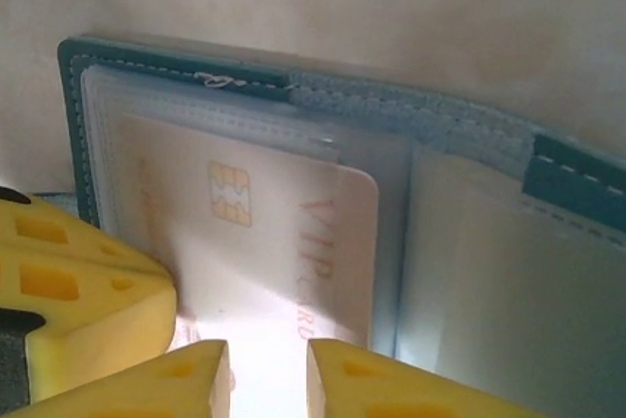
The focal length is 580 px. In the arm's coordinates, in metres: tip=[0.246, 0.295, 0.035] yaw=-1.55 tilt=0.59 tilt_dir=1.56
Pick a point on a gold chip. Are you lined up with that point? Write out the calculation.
Gold chip: pixel (229, 192)
Going straight down, the gripper lands at: (313, 315)
Offset right in the picture ≈ -0.019 m
Offset up in the picture ≈ 0.019 m
Picture right, in the arm's axes = (cos(yaw), sin(yaw)) = (cos(-1.55), sin(-1.55)) = (0.021, -1.000)
Picture up, in the arm's axes = (-sin(yaw), cos(yaw)) = (1.000, 0.021)
Move = offset right × picture right + offset up × picture up = -0.019 × (0.021, -1.000) + 0.019 × (1.000, 0.021) = (0.019, 0.019) m
New position = tip + move = (0.246, 0.295) + (0.019, 0.019) = (0.265, 0.314) m
Length of the move = √(0.019² + 0.019²) = 0.027 m
Lined up (within 0.02 m)? 0.027 ≥ 0.02, so no
